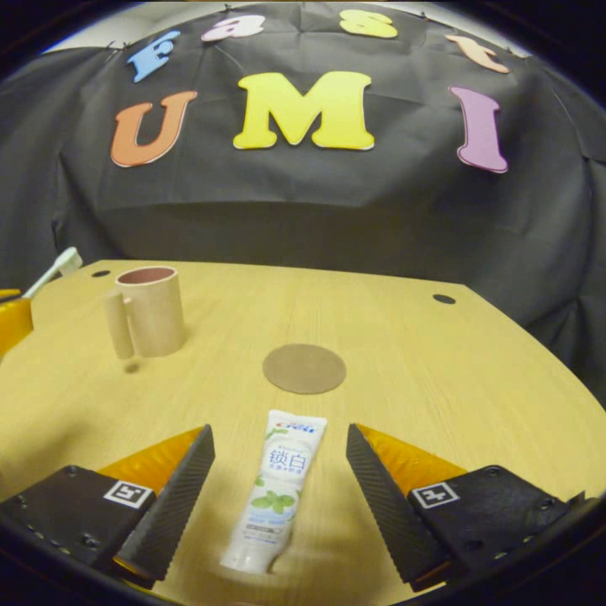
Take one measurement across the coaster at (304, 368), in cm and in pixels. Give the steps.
Physical size ≈ 9.2 cm
Opposite edges: (263, 369), (346, 369)
Apparent size = 346 − 263 = 83 px
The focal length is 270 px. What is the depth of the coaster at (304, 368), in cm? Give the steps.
Depth = focal length × physical size ÷ apparent size = 270 × 9.2 ÷ 83 = 29.9 cm
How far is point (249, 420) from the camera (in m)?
0.217
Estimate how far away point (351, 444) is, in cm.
13.6
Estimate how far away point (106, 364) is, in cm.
26.3
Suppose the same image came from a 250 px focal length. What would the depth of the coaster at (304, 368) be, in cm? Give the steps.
Depth = focal length × physical size ÷ apparent size = 250 × 9.2 ÷ 83 = 27.7 cm
